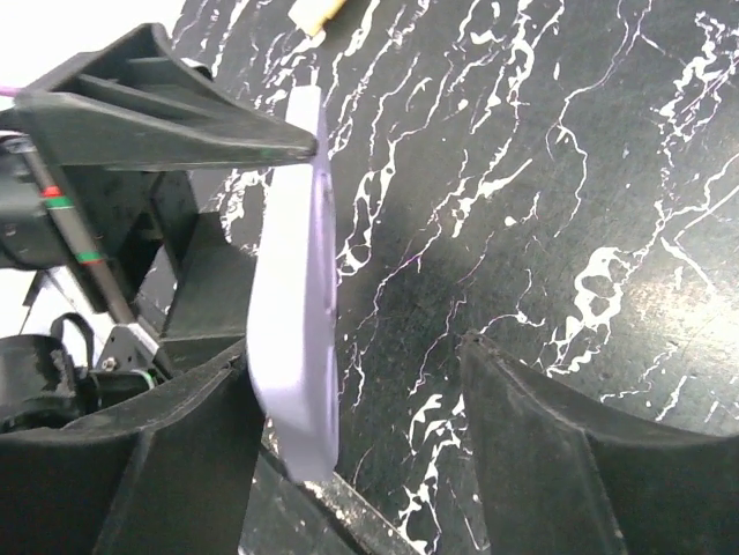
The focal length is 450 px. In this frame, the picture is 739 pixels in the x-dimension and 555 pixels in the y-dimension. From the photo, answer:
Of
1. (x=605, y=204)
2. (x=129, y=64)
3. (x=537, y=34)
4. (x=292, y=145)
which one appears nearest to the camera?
(x=292, y=145)

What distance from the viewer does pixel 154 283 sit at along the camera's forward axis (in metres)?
0.45

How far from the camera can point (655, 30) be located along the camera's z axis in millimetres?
245

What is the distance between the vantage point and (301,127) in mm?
163

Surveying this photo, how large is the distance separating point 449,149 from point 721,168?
0.15m

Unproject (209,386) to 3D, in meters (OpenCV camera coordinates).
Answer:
(-0.034, 0.022, 0.097)

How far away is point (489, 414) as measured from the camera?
0.367ft

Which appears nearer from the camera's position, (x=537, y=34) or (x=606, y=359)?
(x=606, y=359)

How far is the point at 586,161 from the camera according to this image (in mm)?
252

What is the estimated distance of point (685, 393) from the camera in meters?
0.21

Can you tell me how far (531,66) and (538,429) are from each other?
0.27 m

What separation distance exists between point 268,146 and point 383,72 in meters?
0.24

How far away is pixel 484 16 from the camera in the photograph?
11.98 inches

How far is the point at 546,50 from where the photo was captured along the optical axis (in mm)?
276

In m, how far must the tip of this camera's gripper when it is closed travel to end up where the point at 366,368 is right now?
0.16

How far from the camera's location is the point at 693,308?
213 mm

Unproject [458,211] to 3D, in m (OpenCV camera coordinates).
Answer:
(0.056, -0.045, 0.288)

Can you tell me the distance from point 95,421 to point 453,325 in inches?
8.66

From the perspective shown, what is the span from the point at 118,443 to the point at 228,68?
46.6 cm

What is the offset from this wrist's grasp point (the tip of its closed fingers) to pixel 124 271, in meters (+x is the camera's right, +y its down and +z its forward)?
(-0.096, -0.024, 0.029)

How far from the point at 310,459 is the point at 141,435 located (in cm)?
6.0

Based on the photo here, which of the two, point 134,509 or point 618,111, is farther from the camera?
point 618,111

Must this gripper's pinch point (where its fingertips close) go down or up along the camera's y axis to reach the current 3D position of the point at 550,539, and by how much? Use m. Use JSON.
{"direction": "down", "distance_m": 0.024}

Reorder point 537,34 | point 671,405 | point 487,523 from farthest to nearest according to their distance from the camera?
point 537,34 > point 671,405 > point 487,523

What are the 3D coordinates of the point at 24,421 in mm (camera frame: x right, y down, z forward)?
(-225, 91, 292)

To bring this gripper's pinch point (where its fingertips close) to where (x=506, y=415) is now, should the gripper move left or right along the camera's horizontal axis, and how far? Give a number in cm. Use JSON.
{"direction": "right", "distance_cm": 3.1}

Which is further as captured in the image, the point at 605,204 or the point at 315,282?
the point at 605,204
